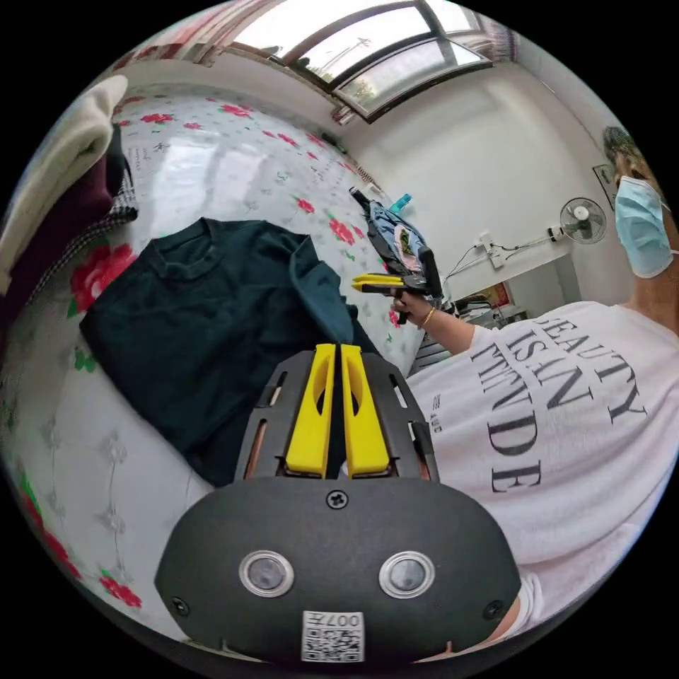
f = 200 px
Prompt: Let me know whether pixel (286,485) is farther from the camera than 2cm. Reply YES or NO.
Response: YES.

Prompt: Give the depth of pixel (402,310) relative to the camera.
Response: 45cm.

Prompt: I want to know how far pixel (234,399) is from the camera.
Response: 27cm.

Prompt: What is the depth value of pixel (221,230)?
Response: 34cm.

